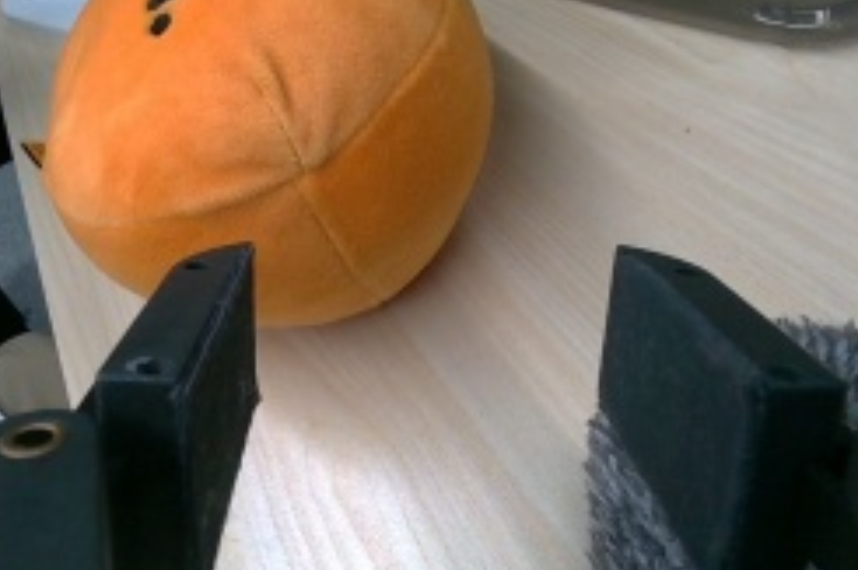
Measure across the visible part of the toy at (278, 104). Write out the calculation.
Physical size ≈ 10.8 cm
Edges: (63, 51), (485, 156)
Size in the image = sqrt((485 - 63)^2 + (156 - 51)^2) = 435 px
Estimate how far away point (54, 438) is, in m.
0.07
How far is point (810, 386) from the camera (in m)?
0.07
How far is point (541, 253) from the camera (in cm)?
21.3
